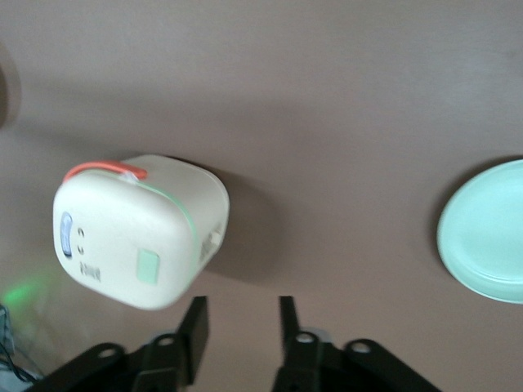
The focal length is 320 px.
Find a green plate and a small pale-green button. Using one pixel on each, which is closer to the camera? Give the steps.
Green plate: at (480, 228), depth: about 41.9 cm
Small pale-green button: at (148, 259), depth: about 36.4 cm
Compare the depths: 36.4 < 41.9
Closer to the camera: small pale-green button
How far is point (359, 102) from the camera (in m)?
0.426
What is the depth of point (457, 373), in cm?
50.1
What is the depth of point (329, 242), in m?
0.496
